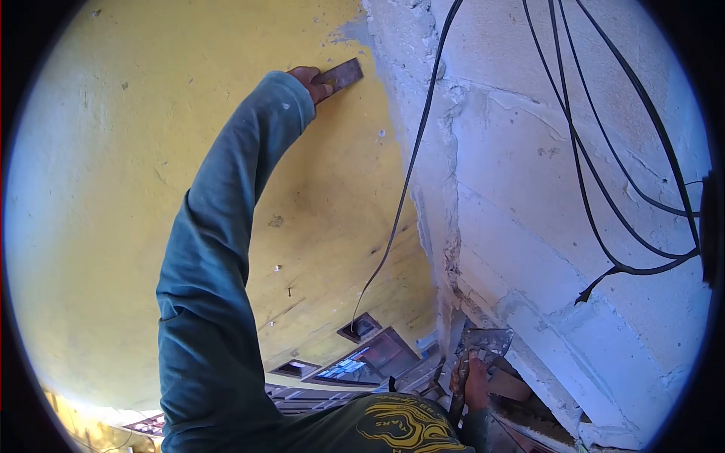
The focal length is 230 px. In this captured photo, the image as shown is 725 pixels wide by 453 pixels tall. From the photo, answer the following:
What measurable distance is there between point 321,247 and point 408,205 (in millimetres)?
231

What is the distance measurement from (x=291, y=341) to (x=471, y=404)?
0.56m

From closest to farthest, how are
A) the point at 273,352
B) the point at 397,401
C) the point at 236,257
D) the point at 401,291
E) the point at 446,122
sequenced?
the point at 236,257 < the point at 446,122 < the point at 397,401 < the point at 273,352 < the point at 401,291

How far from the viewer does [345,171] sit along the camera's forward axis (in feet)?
1.42

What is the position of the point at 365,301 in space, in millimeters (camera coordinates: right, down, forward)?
(14, 236, 731)

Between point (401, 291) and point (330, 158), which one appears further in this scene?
point (401, 291)

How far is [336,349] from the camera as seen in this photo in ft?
2.88

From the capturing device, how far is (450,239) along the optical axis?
56.3cm

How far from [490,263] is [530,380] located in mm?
506

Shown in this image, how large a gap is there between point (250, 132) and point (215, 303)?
0.601ft

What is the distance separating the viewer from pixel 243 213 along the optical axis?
0.742 feet

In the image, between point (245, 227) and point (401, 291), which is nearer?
point (245, 227)

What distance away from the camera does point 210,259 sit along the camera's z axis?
0.652ft

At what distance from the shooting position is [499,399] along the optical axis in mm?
1618

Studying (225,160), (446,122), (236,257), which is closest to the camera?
(225,160)

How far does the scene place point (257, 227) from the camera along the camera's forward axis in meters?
0.40

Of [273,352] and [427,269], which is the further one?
[427,269]

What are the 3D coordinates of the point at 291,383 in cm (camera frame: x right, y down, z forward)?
(-34.4, 75.7, 92.2)

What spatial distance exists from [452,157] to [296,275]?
41.1cm

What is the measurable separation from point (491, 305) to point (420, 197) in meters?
0.39

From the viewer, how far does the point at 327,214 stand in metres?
0.47

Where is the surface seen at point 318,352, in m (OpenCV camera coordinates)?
(-0.168, 0.483, 0.813)

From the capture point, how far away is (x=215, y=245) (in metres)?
0.20
